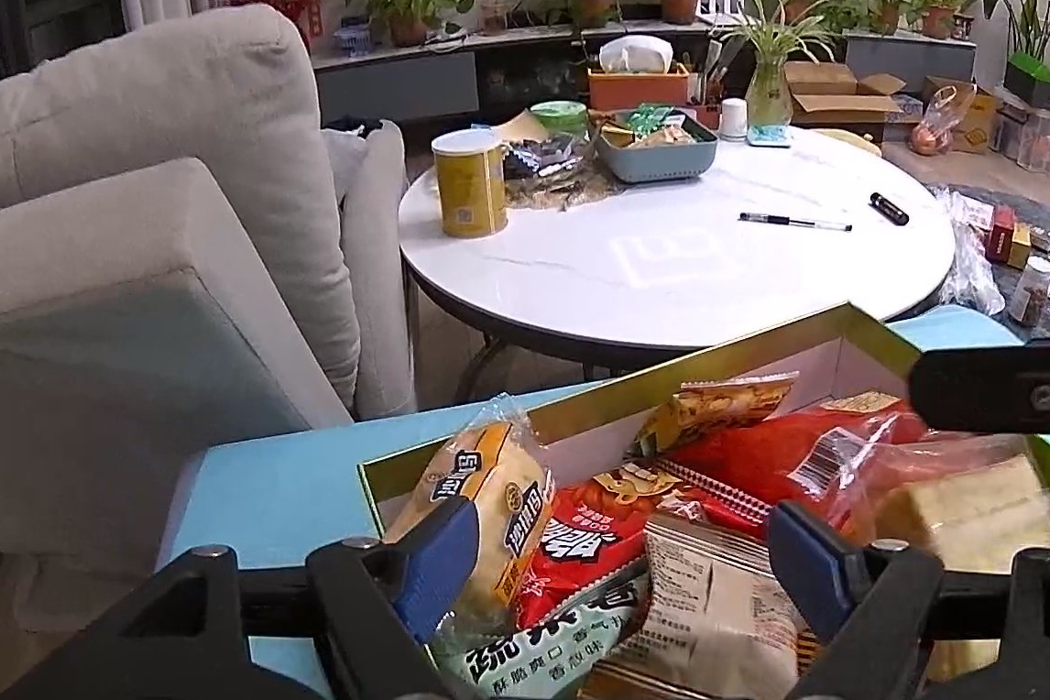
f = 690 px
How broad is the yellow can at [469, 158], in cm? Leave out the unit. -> 7.8
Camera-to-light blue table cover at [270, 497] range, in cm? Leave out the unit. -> 33.8
